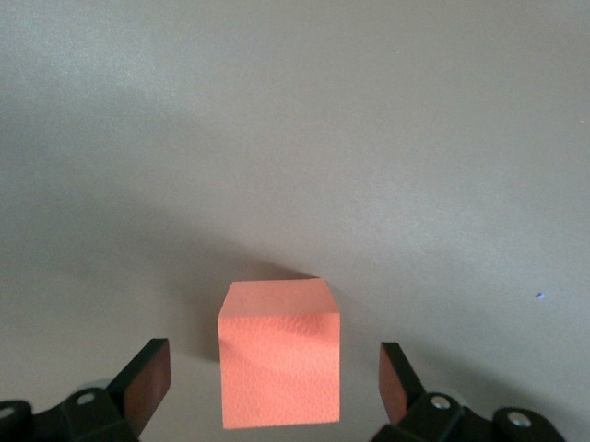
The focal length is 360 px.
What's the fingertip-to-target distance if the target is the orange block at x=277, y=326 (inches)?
0.6 inches.
